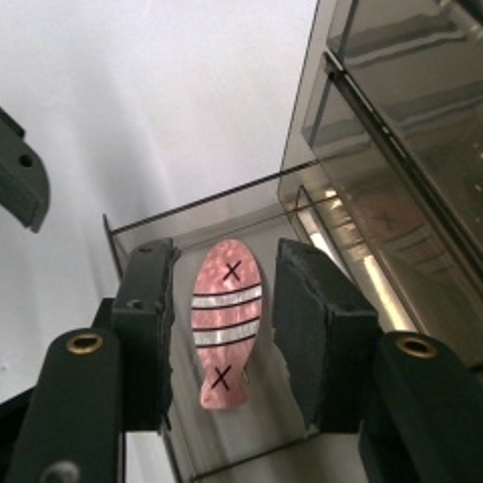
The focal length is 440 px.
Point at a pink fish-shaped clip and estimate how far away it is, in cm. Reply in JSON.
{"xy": [222, 323], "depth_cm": 13.6}
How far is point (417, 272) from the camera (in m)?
0.103
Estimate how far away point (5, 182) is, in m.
0.101
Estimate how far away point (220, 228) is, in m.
0.164
